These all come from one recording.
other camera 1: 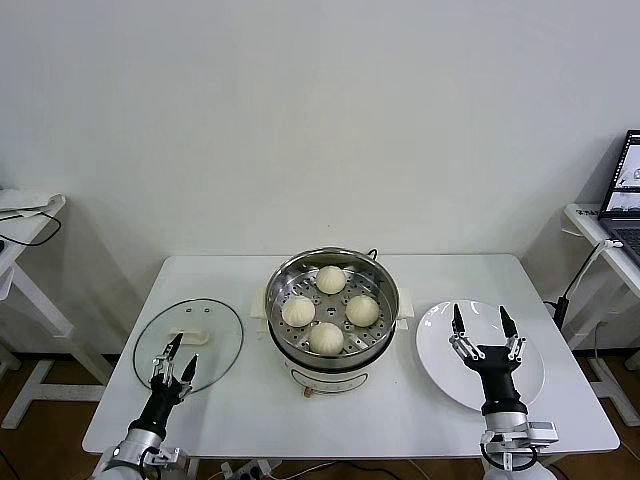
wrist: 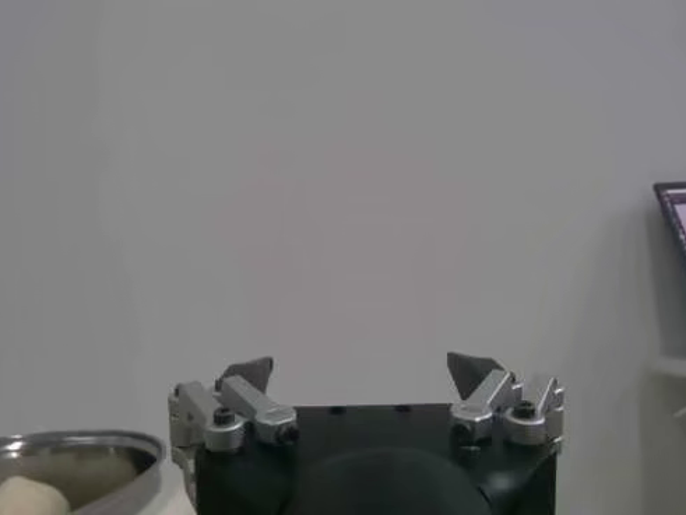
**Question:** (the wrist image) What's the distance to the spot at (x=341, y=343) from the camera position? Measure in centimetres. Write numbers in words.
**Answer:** Sixty-two centimetres

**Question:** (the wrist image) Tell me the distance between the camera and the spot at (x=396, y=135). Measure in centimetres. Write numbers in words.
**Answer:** Sixty-six centimetres

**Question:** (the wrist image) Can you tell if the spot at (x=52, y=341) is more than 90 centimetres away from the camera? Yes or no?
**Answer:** No

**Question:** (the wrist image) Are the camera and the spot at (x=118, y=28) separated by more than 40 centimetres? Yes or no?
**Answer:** Yes

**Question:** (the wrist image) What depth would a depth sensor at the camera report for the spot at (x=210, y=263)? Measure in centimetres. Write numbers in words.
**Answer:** Sixty-three centimetres

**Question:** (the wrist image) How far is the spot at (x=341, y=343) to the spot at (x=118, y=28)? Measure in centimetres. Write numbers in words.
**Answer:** Fifty-six centimetres

